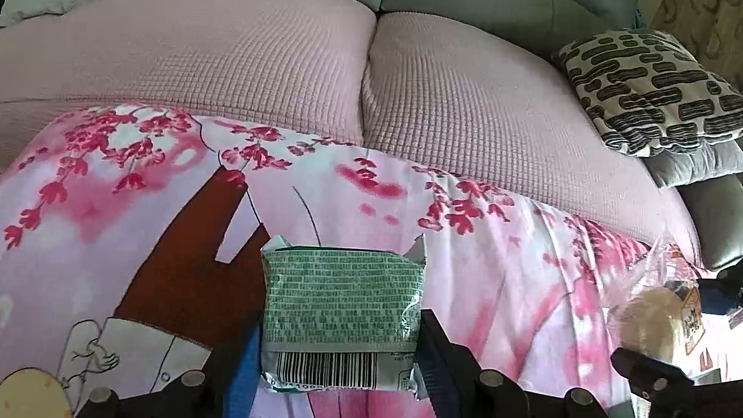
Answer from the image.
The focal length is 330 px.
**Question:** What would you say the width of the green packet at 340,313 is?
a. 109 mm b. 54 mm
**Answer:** b.

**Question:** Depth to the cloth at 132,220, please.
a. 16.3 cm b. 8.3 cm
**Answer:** a.

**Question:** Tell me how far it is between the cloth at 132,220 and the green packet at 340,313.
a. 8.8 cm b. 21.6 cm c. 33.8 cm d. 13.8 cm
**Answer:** d.

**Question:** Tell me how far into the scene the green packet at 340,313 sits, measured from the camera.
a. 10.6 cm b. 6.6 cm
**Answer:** a.

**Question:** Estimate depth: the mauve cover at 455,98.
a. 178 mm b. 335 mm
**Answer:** b.

